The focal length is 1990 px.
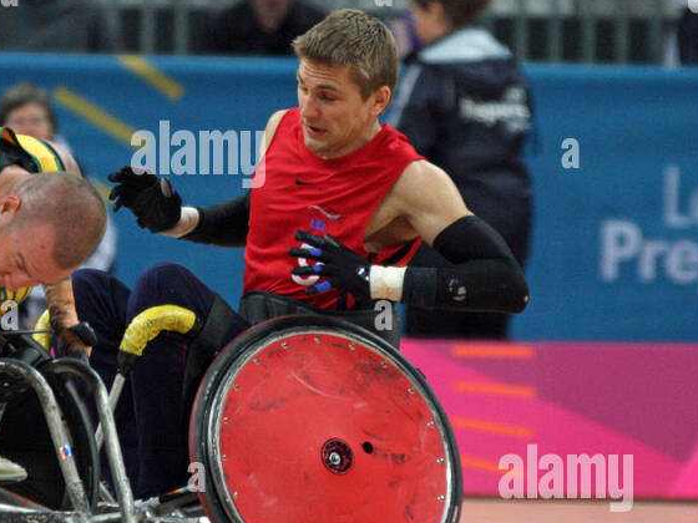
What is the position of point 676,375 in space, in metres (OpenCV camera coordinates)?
(1.50, 0.52, 9.31)

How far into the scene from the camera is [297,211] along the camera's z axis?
5511 mm

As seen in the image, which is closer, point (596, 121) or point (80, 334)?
point (80, 334)

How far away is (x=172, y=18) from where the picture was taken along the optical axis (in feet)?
33.9

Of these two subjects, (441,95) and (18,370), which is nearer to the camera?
(18,370)

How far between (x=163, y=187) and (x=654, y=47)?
5364 millimetres

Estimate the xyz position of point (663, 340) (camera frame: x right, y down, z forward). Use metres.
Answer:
(1.50, 0.38, 9.65)

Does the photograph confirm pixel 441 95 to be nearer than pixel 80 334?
No

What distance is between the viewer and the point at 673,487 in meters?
9.35

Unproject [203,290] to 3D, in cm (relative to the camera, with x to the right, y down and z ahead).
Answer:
(-40, 8, 541)

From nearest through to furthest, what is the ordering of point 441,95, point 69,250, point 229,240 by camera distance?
point 69,250 → point 229,240 → point 441,95

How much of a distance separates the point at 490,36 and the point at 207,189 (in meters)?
1.49

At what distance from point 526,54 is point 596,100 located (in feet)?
3.42

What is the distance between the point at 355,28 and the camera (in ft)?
17.6

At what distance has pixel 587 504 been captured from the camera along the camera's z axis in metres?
9.16

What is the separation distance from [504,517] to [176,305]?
3.38 metres

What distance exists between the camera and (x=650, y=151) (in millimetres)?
9713

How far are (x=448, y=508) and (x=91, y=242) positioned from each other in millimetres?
1186

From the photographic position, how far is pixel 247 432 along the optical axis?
497 centimetres

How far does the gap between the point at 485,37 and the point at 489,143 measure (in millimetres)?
472

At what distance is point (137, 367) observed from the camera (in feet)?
17.9

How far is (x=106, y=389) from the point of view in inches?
220

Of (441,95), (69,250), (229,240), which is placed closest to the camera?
(69,250)
